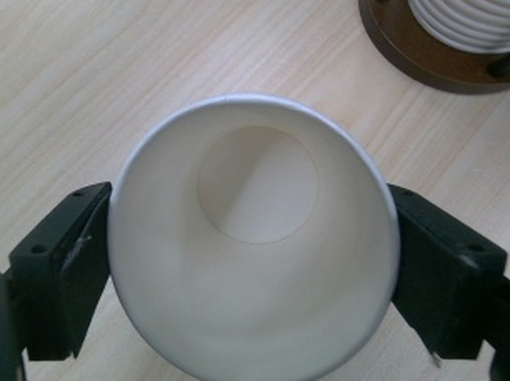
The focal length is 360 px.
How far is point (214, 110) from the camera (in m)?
0.087
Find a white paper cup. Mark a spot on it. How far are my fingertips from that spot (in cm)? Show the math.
Where the fingertips would meet: pixel (234, 205), depth ~ 11.4 cm
White paper cup: pixel (254, 238), depth ~ 12.5 cm
Ahead = object depth - fingertip depth = 12.5 - 11.4 = 1.1 cm
Right of the fingertips ~ 0.8 cm
Down from the fingertips ~ 1.2 cm
Total distance = sqrt(ahead**2 + right**2 + down**2) = sqrt(1.1**2 + 0.8**2 + 1.2**2) = 1.8 cm
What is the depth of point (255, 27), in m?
0.193
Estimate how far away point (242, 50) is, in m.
0.190
